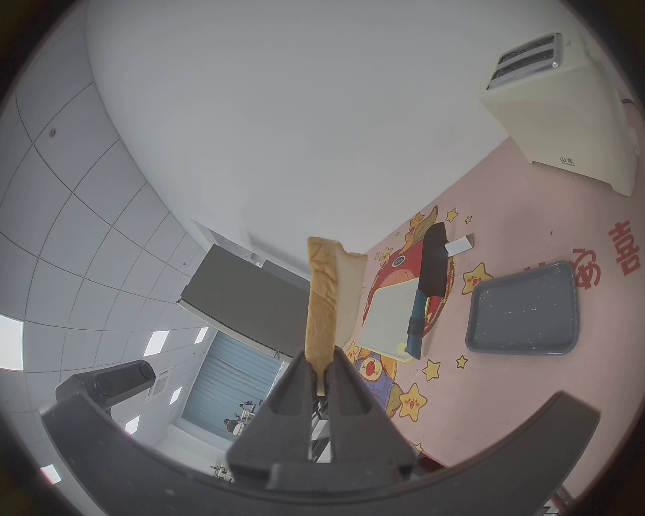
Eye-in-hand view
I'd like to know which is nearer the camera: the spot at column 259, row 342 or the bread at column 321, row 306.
the bread at column 321, row 306
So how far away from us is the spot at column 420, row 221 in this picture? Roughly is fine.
around 50cm
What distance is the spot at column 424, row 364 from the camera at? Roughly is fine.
around 25cm
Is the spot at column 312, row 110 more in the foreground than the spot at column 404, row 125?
no
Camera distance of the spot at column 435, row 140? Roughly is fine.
around 33cm
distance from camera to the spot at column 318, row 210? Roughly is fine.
around 76cm
